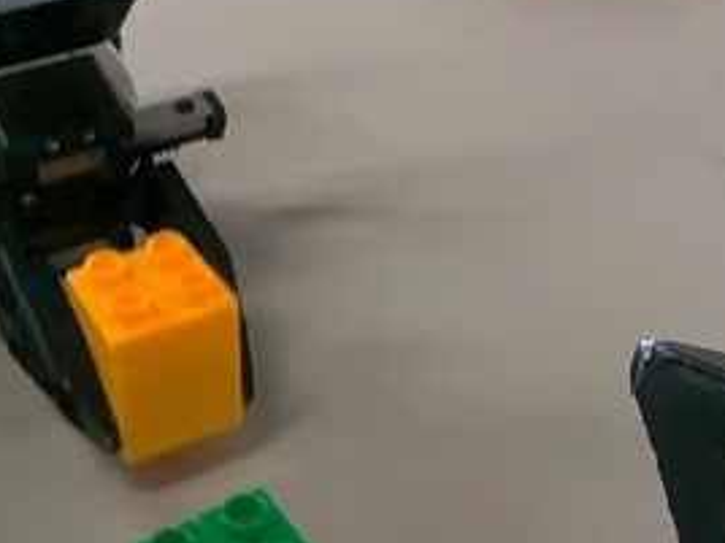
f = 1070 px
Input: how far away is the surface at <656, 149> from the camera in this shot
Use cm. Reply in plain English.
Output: I'd say 38.8cm.
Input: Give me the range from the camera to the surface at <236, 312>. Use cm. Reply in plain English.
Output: That's 25.0cm.
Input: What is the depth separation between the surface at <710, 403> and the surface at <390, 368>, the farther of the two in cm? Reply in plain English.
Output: My estimate is 20.0cm.
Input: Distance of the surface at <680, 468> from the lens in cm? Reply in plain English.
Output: About 9.9cm from the camera.
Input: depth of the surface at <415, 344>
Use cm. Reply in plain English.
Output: I'd estimate 30.2cm.
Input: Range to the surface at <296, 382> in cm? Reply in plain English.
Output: 29.0cm, roughly.
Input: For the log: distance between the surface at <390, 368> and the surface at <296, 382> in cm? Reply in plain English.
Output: The distance is about 2.6cm.
